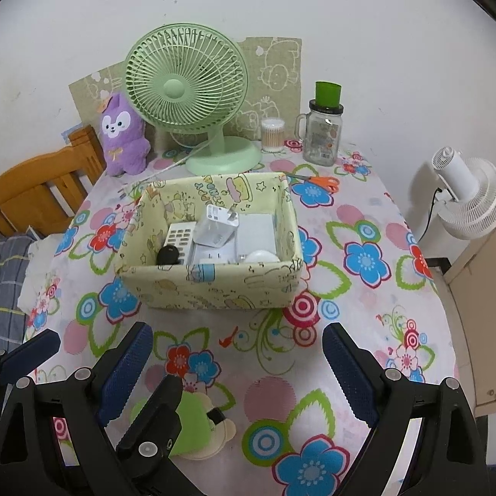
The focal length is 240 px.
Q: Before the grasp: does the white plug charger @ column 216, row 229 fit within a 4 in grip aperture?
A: yes
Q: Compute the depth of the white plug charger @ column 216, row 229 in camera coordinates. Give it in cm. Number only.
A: 31.0
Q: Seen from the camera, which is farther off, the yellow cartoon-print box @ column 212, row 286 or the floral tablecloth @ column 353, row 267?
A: floral tablecloth
